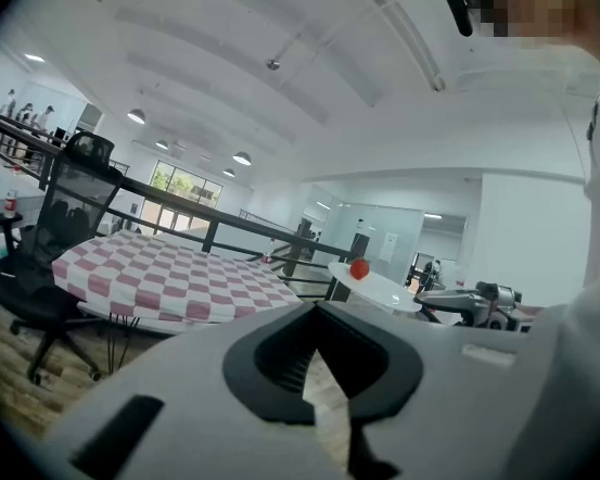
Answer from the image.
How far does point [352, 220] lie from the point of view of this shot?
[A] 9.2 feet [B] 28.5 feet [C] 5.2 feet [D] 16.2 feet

[D] 16.2 feet

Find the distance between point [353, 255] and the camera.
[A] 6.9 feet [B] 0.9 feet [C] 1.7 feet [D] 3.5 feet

[A] 6.9 feet

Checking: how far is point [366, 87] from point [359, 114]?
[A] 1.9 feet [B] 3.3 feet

[A] 1.9 feet

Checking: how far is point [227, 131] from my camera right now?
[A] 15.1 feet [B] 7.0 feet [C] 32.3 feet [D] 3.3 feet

[A] 15.1 feet

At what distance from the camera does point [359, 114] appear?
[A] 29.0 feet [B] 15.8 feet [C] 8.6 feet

[C] 8.6 feet

